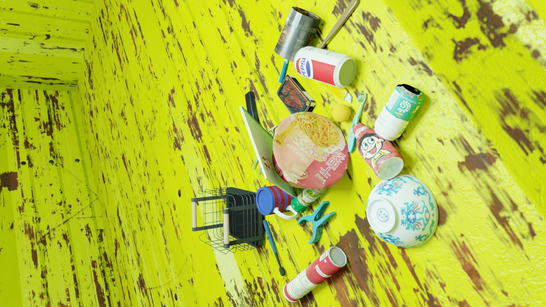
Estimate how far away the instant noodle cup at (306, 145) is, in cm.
87.8
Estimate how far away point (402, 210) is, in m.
0.709
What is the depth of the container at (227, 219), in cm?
118.3
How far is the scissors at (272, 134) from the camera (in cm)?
112.1
